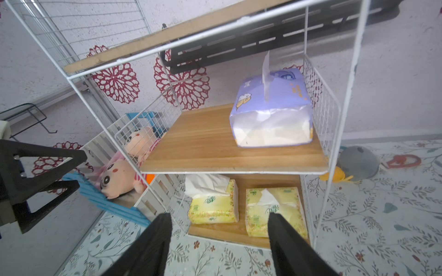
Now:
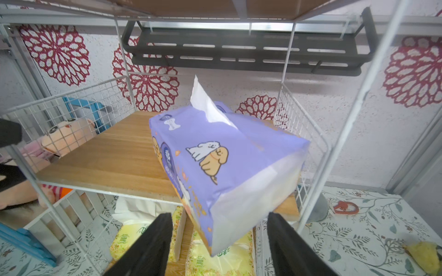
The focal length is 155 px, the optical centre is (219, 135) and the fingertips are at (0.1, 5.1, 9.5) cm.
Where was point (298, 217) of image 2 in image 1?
[327, 167]
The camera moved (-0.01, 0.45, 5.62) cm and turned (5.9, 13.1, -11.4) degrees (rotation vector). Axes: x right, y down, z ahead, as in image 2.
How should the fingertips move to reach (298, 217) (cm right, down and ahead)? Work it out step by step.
Same point in image 1: (327, 167)
Lens distortion: small
Corrected for the turn = (327, 167) rotated by (-5.9, -13.1, 11.4) degrees = (275, 195)
Parallax in x = 275 - 298 = -23 px
Pixels from centre = 275 - 219 = 56 px
Depth = (focal length * move right - pixels from centre * move ahead) / parallax = (155 * (-0.01) - 56 * 5.62) / (-23) = (-1.55 - 314.72) / (-23) = -316.27 / (-23) = 13.8 cm
Right of the camera ~ 7.1 cm
Down from the camera ~ 6.8 cm
Offset = (right, down, depth) - fingertips = (7.1, 6.8, 13.8) - (0.1, 5.1, 9.5) = (7.0, 1.7, 4.3) cm
Between the fingers? no
